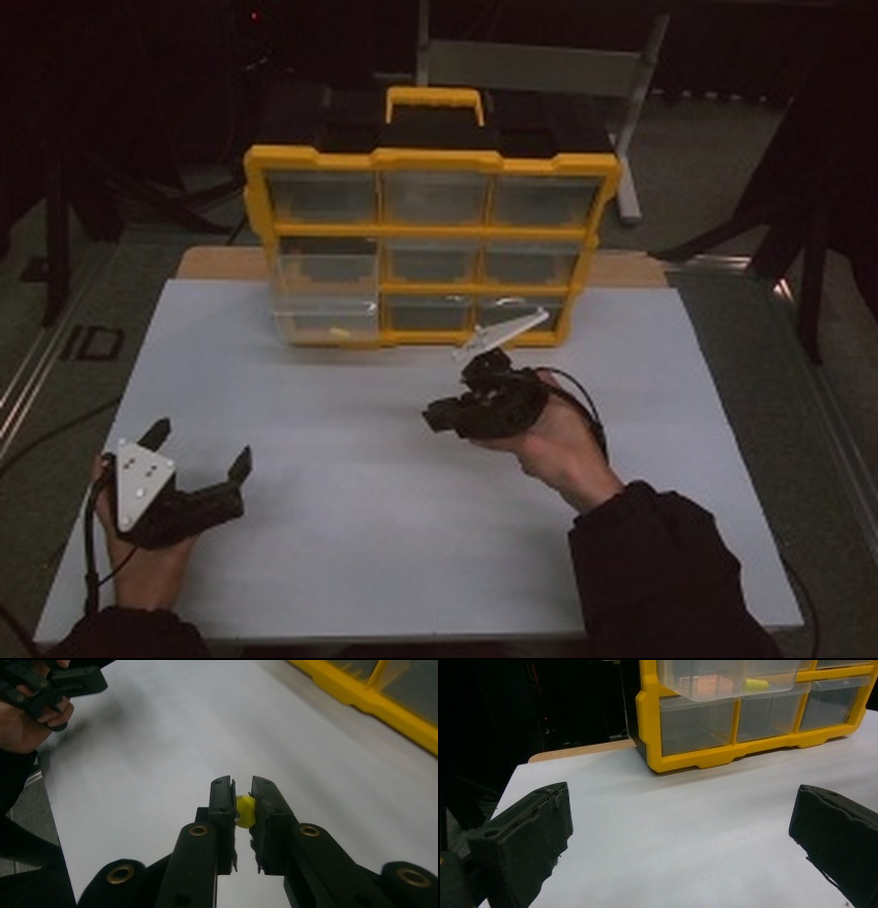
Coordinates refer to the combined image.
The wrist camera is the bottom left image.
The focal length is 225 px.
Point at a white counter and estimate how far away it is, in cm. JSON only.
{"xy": [155, 753], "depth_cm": 29.5}
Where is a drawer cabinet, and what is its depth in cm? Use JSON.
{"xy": [362, 695], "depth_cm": 24.1}
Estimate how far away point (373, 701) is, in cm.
23.6
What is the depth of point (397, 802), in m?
0.212
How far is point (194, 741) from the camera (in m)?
0.291
